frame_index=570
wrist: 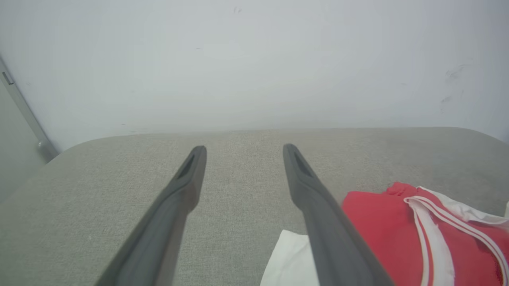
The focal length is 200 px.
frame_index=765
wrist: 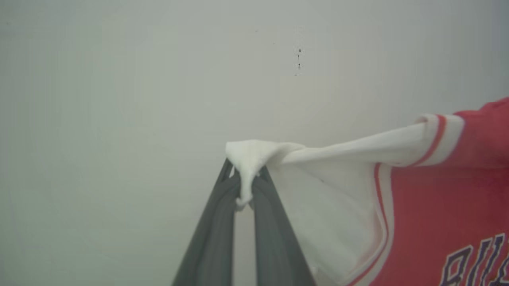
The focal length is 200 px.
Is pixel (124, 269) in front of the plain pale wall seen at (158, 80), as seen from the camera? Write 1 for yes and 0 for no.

0

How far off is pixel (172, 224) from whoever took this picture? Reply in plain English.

I'd say 403 mm.

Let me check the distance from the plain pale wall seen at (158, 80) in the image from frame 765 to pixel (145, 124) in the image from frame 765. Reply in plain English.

~87 mm

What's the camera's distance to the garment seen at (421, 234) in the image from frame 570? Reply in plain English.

The garment seen at (421, 234) in the image from frame 570 sits about 190 mm away.

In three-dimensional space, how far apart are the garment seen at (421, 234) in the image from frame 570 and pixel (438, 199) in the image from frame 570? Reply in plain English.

I get 76 mm.

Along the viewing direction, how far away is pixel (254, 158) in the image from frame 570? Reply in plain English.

The depth is 361 mm.

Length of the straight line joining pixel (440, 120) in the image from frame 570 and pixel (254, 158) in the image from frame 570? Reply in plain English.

The distance is about 790 mm.

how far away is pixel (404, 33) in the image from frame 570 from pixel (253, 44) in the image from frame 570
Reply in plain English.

About 441 mm.

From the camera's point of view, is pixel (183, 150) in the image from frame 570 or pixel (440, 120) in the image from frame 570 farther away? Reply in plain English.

My answer is pixel (440, 120) in the image from frame 570.

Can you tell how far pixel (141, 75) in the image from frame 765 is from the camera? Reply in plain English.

Depth: 349 mm.

